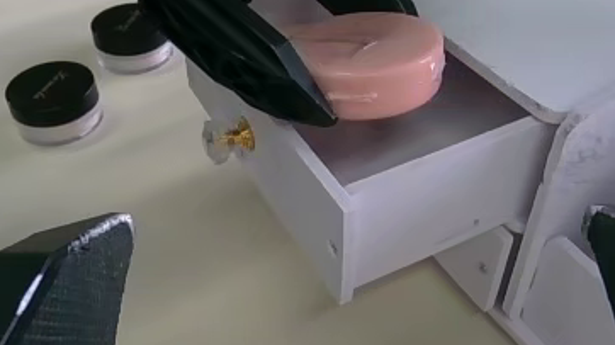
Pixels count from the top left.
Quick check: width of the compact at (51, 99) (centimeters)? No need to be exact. 5 cm
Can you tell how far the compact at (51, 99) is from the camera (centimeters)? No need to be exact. 39 cm
